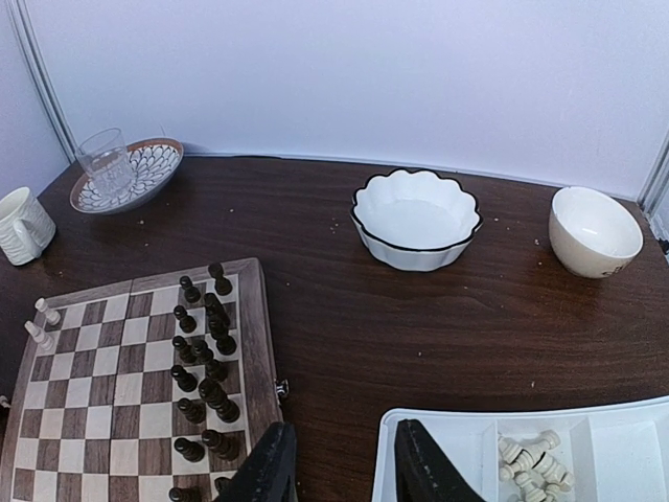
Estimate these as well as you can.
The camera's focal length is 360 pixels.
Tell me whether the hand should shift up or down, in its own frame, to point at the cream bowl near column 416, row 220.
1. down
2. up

1

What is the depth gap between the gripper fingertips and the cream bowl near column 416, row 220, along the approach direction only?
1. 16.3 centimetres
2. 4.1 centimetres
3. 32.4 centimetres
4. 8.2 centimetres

3

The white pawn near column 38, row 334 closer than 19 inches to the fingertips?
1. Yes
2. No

1

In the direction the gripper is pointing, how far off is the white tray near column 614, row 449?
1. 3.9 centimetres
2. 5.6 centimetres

2

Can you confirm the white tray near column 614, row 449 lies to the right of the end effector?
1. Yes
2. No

1

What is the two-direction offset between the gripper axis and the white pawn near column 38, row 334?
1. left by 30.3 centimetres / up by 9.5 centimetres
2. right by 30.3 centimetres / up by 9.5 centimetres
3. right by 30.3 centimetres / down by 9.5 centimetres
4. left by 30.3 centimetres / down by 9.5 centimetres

4

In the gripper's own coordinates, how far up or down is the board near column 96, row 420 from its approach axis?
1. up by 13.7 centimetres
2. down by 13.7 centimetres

2

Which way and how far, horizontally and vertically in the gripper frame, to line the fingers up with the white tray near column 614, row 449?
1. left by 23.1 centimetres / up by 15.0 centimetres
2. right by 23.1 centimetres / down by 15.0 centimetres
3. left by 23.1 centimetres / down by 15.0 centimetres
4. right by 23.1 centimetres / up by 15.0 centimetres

2

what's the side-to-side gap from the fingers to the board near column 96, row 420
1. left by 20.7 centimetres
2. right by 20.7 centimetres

1

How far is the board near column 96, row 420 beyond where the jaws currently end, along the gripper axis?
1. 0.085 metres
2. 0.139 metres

1

